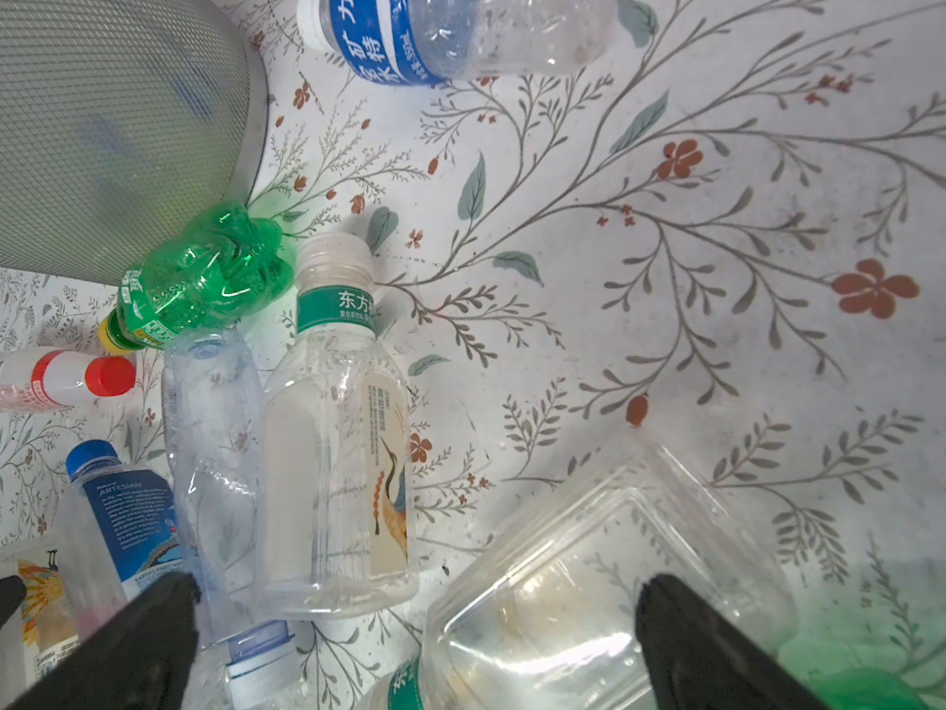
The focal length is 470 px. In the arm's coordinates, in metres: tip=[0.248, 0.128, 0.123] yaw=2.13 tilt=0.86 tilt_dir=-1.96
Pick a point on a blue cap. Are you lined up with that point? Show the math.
Blue cap: pixel (95, 449)
Where the gripper would land, going straight down: (524, 554)
Offset right in the picture ≈ -0.325 m
Offset up in the picture ≈ 0.023 m
Picture right, in the arm's axes = (cos(yaw), sin(yaw)) = (cos(2.13), sin(2.13)) = (-0.531, 0.848)
Picture up, in the arm's axes = (-sin(yaw), cos(yaw)) = (-0.848, -0.531)
Move = offset right × picture right + offset up × picture up = -0.325 × (-0.531, 0.848) + 0.023 × (-0.848, -0.531) = (0.153, -0.288) m
Target = tip + move = (0.248, 0.128) + (0.153, -0.288) = (0.401, -0.160) m
Length of the move = √(0.153² + (-0.288)²) = 0.326 m
Lined up (within 0.02 m)? 0.326 ≥ 0.02, so no
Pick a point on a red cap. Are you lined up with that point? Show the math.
Red cap: pixel (109, 377)
Where the gripper would land, going straight down: (524, 554)
Offset right in the picture ≈ -0.356 m
Offset up in the picture ≈ 0.075 m
Picture right, in the arm's axes = (cos(yaw), sin(yaw)) = (cos(2.13), sin(2.13)) = (-0.531, 0.848)
Picture up, in the arm's axes = (-sin(yaw), cos(yaw)) = (-0.848, -0.531)
Move = offset right × picture right + offset up × picture up = -0.356 × (-0.531, 0.848) + 0.075 × (-0.848, -0.531) = (0.125, -0.342) m
Target = tip + move = (0.248, 0.128) + (0.125, -0.342) = (0.373, -0.214) m
Length of the move = √(0.125² + (-0.342)²) = 0.364 m
Lined up (within 0.02 m)? 0.364 ≥ 0.02, so no
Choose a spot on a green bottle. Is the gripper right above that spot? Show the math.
Green bottle: pixel (215, 273)
Where the gripper would land, going straight down: (524, 554)
Offset right in the picture ≈ -0.185 m
Offset up in the picture ≈ 0.118 m
Picture right, in the arm's axes = (cos(yaw), sin(yaw)) = (cos(2.13), sin(2.13)) = (-0.531, 0.848)
Picture up, in the arm's axes = (-sin(yaw), cos(yaw)) = (-0.848, -0.531)
Move = offset right × picture right + offset up × picture up = -0.185 × (-0.531, 0.848) + 0.118 × (-0.848, -0.531) = (-0.002, -0.220) m
Target = tip + move = (0.248, 0.128) + (-0.002, -0.220) = (0.246, -0.092) m
Length of the move = √((-0.002)² + (-0.220)²) = 0.220 m
Lined up (within 0.02 m)? 0.220 ≥ 0.02, so no
